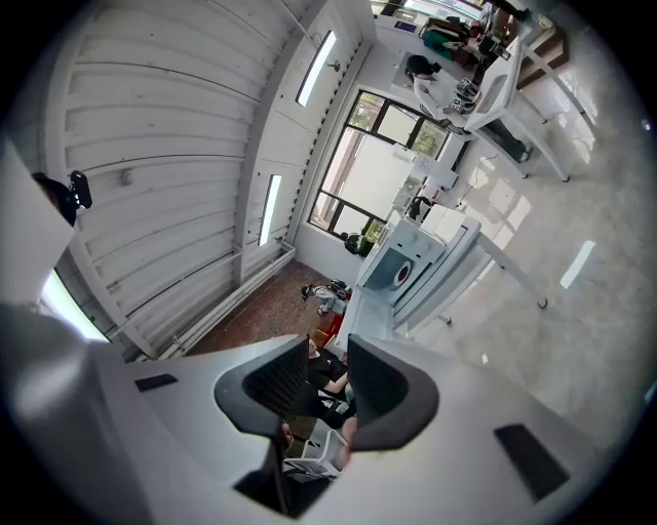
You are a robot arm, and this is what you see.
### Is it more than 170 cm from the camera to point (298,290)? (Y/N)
Y.

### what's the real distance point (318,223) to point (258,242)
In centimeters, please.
214.9

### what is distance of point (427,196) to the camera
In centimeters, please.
258.0

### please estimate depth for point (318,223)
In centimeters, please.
427.1

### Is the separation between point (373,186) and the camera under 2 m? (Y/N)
N.

